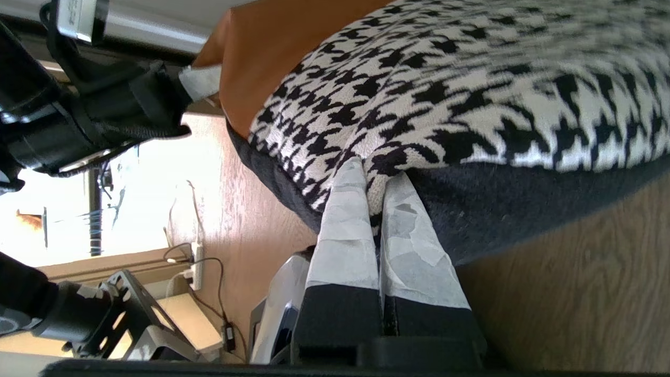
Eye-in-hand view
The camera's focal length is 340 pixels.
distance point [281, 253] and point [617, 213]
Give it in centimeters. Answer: 83 cm.
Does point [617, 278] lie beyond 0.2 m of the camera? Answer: Yes.
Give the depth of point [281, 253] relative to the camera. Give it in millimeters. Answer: 1058 mm.
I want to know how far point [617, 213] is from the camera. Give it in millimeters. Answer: 443 mm.
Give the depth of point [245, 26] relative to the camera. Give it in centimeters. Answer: 29 cm.
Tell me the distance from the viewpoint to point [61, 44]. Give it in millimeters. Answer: 292 mm.
